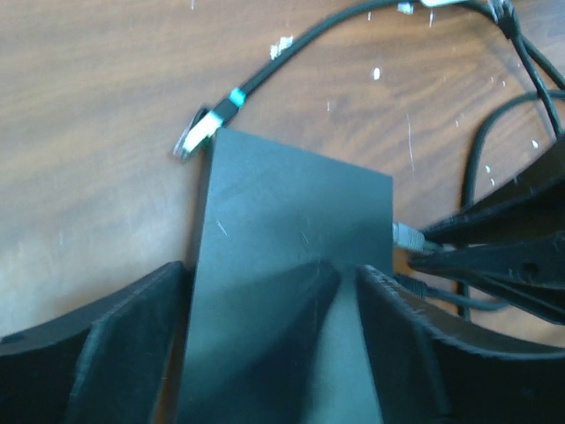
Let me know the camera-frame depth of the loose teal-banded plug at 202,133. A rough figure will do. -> 6 in
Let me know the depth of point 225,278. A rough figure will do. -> 5 in
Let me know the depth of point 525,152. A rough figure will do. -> 12 in
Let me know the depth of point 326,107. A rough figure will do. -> 8 in
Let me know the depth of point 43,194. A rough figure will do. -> 5 in
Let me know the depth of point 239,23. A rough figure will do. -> 8 in
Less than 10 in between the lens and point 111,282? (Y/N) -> Y
